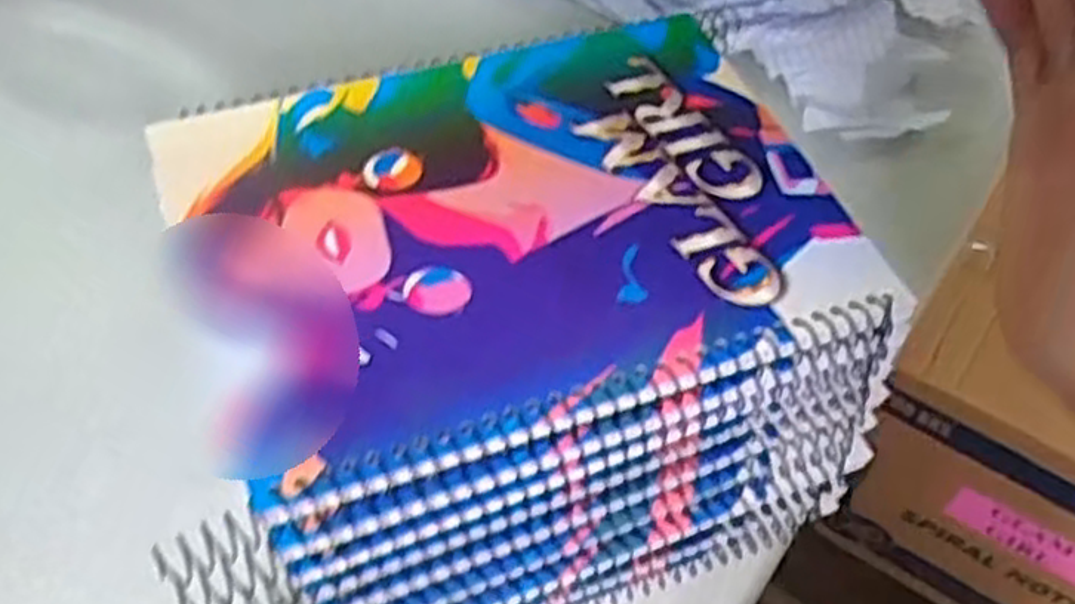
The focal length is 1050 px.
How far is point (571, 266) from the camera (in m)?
0.312
